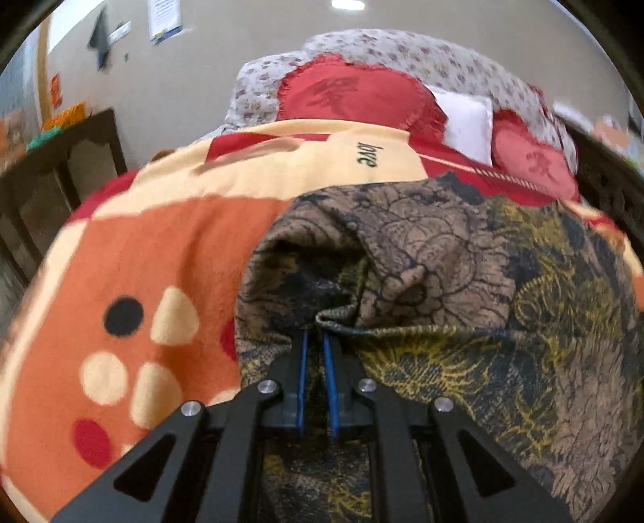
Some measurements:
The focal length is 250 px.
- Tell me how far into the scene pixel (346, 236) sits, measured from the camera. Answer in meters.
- Roughly 0.107 meters.
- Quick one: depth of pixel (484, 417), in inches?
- Looks like 2.7 inches.
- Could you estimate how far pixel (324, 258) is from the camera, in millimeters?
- Approximately 107 millimeters.
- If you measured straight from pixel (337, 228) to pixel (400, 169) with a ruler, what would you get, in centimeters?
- About 11.8 centimeters.
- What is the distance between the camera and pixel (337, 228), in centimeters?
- Estimated at 10.8 centimeters.
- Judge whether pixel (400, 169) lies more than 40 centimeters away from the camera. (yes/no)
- no
